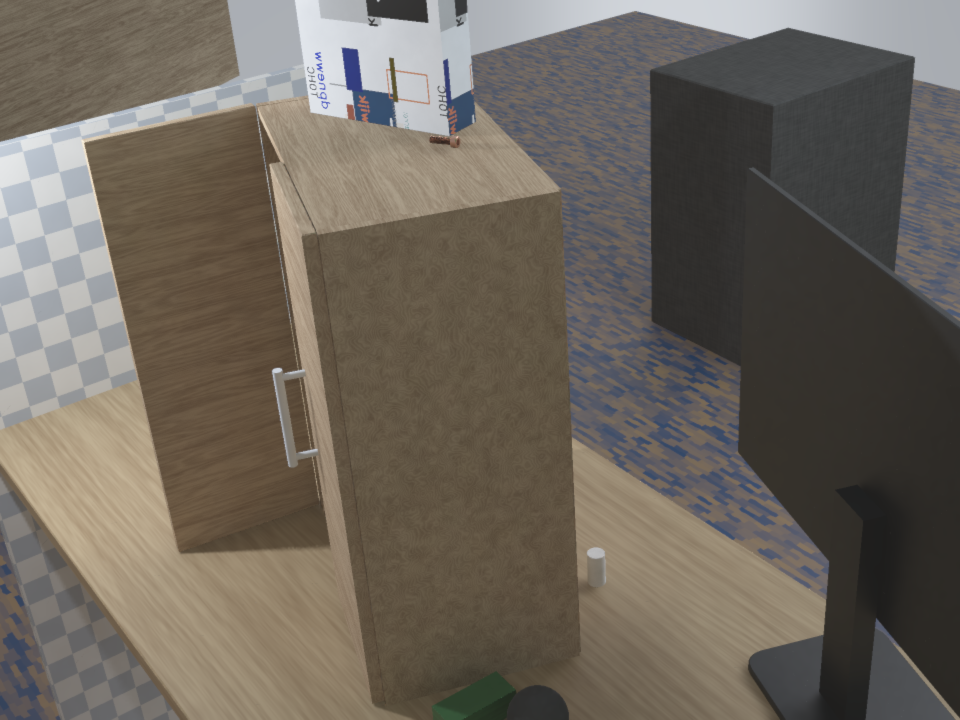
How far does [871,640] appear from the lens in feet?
4.304

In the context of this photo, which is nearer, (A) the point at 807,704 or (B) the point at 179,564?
(A) the point at 807,704

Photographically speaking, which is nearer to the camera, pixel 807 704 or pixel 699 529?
pixel 807 704

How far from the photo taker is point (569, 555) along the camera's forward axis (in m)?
1.426

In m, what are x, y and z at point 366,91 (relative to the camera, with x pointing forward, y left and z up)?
(1.413, 0.125, 0.295)

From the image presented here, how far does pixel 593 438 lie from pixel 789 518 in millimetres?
611

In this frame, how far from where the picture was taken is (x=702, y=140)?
3.622m

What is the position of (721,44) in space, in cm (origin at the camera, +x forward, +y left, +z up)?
(672.3, -126.3, 165.0)

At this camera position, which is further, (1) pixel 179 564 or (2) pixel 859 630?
(1) pixel 179 564

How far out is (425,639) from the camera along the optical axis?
142.2cm

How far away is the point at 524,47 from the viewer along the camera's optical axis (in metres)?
6.935

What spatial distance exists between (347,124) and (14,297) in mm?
805

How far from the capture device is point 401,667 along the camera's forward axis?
4.694 feet

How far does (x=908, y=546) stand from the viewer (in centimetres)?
120.9

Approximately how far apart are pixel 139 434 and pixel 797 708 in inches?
43.21

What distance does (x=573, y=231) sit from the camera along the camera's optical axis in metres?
4.768

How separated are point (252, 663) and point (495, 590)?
32.6cm

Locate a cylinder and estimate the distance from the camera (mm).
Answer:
[596,567], 1589 mm
